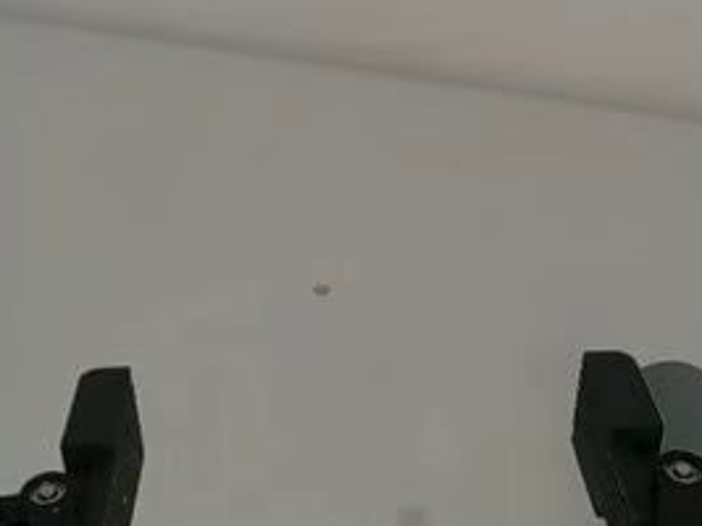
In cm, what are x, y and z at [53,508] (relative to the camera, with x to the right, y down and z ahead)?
(-4.3, 3.6, 14.8)

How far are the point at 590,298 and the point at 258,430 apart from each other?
121mm

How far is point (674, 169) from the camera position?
1.325 ft

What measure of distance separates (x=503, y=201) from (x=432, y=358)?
88mm

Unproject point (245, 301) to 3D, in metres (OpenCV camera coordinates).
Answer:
(-0.035, 0.013, 0.347)

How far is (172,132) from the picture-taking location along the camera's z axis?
16.77 inches

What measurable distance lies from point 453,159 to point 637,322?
107 mm

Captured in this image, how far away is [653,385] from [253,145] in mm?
199

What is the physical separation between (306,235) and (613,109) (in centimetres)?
15.3

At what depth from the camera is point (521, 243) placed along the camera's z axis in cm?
37.1

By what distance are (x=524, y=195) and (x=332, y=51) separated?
5.16 inches

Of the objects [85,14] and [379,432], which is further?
[85,14]

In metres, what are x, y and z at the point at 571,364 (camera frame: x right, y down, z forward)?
(0.069, 0.032, 0.325)

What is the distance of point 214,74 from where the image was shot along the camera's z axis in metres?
0.463

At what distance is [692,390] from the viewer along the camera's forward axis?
28.3 centimetres

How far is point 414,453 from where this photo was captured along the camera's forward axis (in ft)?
0.981

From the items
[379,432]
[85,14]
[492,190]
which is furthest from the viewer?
[85,14]

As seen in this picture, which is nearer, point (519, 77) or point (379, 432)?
point (379, 432)

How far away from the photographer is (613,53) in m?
0.431

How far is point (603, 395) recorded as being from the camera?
0.170 metres

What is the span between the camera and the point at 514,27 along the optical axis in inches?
17.18

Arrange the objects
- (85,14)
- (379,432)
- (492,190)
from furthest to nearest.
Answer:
(85,14), (492,190), (379,432)
